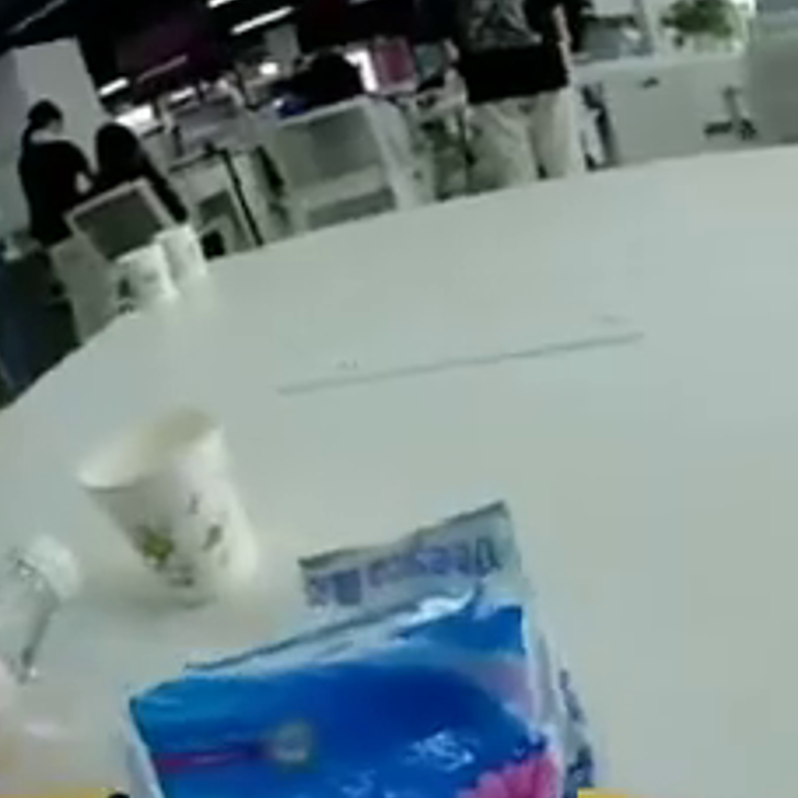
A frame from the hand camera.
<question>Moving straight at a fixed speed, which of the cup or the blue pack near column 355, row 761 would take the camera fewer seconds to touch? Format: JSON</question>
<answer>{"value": "the blue pack"}</answer>
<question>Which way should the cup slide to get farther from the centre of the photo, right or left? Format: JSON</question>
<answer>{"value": "left"}</answer>
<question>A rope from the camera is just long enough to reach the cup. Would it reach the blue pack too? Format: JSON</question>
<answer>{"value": "yes"}</answer>
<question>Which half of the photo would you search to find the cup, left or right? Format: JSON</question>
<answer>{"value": "left"}</answer>
